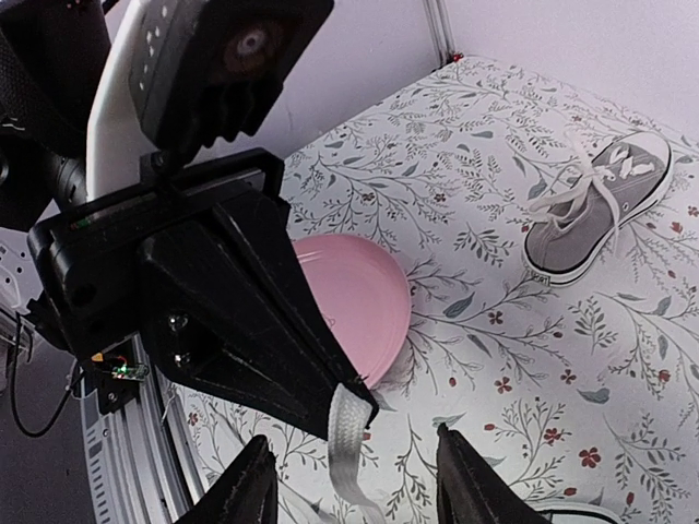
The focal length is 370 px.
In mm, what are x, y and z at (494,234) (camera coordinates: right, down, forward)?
(147, -26, 363)

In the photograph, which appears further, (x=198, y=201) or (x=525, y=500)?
(x=525, y=500)

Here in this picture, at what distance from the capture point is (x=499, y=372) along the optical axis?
10.89 inches

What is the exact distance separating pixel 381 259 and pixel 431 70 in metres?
0.545

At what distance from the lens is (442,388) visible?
11.25 inches

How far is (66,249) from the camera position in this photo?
78 millimetres

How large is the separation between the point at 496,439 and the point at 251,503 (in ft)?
0.762

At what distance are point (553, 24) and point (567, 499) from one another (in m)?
0.606

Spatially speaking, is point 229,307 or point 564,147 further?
point 564,147

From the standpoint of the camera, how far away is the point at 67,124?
4.47 inches

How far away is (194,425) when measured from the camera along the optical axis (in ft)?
1.087

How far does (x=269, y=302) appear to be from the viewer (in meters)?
0.103

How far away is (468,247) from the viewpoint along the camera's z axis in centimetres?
36.4

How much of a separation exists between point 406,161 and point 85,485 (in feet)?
1.930

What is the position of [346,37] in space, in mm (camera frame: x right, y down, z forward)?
(-7, -395, 582)

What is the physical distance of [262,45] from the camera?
0.071 meters

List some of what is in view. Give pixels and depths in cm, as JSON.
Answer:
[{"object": "round pink plate", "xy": [368, 297], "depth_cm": 35.8}]

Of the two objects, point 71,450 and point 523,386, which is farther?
point 71,450
